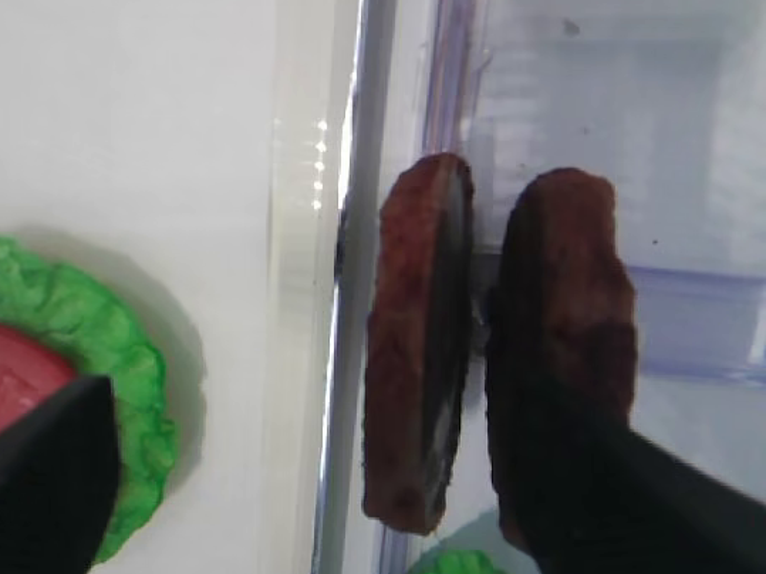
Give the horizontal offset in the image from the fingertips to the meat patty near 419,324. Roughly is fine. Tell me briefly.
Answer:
0.02 m to the right, more or less.
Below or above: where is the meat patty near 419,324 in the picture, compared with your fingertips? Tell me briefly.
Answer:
The meat patty near 419,324 appears above the fingertips in the picture.
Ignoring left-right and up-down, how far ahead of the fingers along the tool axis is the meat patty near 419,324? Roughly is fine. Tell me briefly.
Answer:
Estimated 0.02 m.
